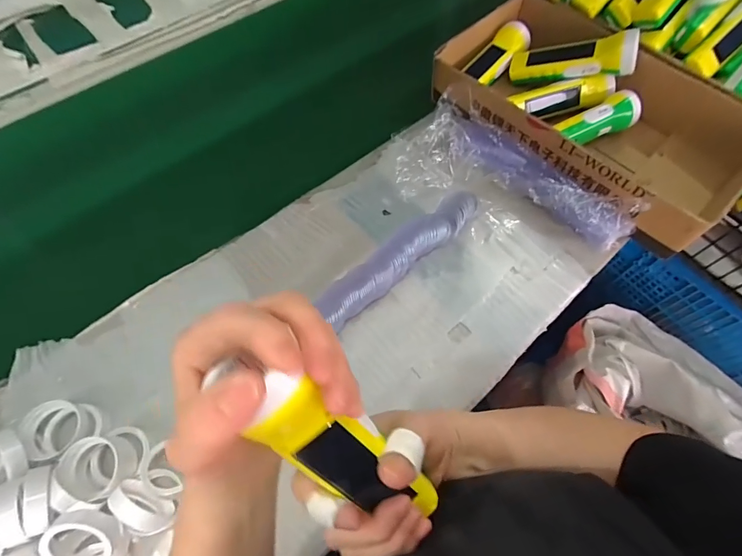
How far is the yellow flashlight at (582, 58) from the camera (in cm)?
55.8
